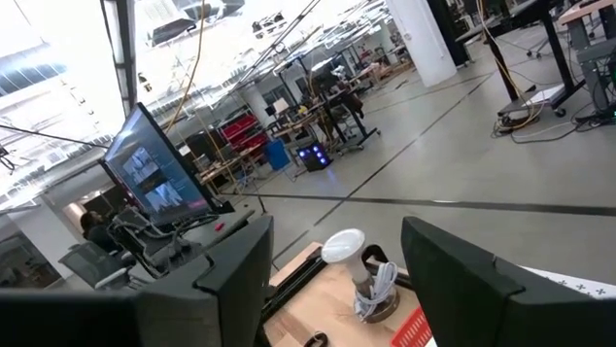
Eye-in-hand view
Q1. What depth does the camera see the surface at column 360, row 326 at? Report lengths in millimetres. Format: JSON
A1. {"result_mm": 637}

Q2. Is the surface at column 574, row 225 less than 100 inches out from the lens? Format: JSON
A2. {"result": true}

